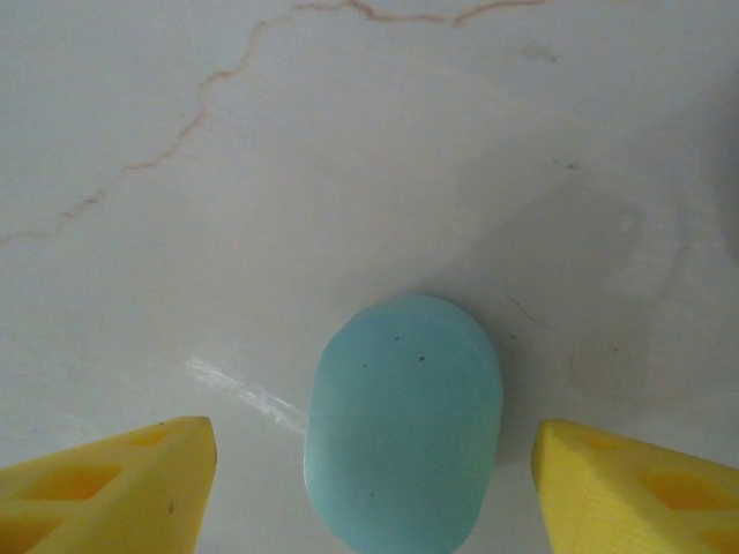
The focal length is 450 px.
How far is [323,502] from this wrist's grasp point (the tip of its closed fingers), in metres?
0.018

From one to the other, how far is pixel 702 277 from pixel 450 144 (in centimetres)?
6.0

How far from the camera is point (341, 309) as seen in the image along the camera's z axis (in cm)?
11.9

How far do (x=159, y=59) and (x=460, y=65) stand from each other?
0.264 ft

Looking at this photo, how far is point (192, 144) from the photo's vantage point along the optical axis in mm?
123

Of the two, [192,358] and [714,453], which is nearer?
[714,453]

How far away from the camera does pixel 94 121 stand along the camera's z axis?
13.1cm

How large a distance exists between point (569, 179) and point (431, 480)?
69 millimetres

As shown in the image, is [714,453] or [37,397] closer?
[714,453]

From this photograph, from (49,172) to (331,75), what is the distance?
0.318 ft

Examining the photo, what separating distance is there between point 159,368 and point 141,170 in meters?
0.060

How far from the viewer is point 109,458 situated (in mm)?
71

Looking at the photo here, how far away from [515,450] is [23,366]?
166 mm

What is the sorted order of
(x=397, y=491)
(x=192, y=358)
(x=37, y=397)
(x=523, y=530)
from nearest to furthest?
1. (x=397, y=491)
2. (x=523, y=530)
3. (x=192, y=358)
4. (x=37, y=397)

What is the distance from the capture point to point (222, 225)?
0.409 feet

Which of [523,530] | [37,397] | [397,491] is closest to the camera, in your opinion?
[397,491]

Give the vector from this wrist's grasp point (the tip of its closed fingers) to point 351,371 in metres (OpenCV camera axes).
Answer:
(-0.004, -0.015, -0.004)

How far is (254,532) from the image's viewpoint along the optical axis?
5.55 inches

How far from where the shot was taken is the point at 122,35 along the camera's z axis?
0.123 m

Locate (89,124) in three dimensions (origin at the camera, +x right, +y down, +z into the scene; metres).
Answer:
(-0.081, -0.044, 0.132)

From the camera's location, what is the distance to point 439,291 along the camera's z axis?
11.0 centimetres

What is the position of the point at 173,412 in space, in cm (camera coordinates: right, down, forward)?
(-6.1, 4.3, 14.2)

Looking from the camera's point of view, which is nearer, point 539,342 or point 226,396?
point 539,342

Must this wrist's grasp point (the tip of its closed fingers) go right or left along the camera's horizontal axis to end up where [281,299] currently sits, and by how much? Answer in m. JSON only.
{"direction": "left", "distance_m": 0.025}

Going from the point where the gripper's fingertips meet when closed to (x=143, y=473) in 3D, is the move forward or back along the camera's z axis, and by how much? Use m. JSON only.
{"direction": "back", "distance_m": 0.027}

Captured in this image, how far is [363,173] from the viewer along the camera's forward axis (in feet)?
0.362

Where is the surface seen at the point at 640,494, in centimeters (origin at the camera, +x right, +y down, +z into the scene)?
(3.8, 3.0, 6.2)
